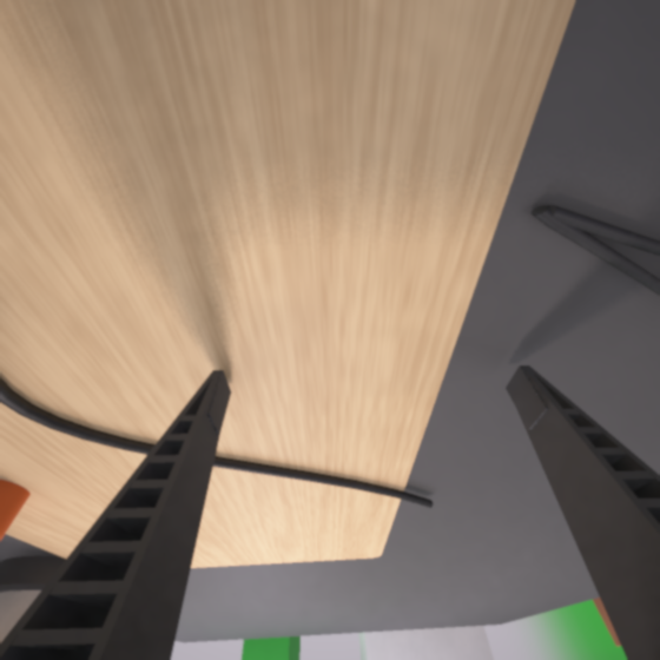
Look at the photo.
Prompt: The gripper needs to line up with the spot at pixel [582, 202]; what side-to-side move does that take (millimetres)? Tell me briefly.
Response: Looks like 50 mm right.

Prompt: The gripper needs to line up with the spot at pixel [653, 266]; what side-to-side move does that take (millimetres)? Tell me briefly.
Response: Looks like 83 mm right.

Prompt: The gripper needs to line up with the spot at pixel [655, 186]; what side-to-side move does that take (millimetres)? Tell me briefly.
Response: Looks like 66 mm right.

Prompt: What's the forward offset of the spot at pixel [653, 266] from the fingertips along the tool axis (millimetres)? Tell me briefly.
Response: The spot at pixel [653, 266]: 8 mm.

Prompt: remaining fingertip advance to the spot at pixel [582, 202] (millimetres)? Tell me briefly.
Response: The spot at pixel [582, 202]: 7 mm.

